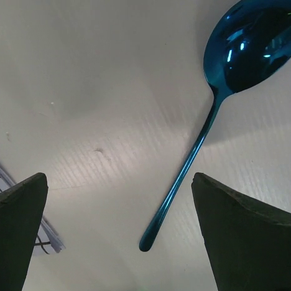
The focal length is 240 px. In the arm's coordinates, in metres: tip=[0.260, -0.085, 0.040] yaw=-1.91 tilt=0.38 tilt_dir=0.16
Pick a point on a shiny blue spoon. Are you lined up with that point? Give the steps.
Shiny blue spoon: pixel (256, 39)
Going straight down, the gripper lands at: (126, 151)
Gap right in the image ≈ 0.059 m
Gap up in the image ≈ 0.078 m
Image right, in the arm's axes = (cos(yaw), sin(yaw)) = (cos(-1.91), sin(-1.91)) = (-0.333, -0.943)
Image up, in the arm's axes = (-sin(yaw), cos(yaw)) = (0.943, -0.333)
Move = gap right · image right + gap up · image up = 0.059 · (-0.333, -0.943) + 0.078 · (0.943, -0.333) = (0.054, -0.082) m
New position = tip + move = (0.260, -0.085) + (0.054, -0.082) = (0.314, -0.167) m
Distance to move = √(0.054² + (-0.082)²) = 0.098 m
Lined up (within 0.02 m)? 0.098 ≥ 0.02, so no
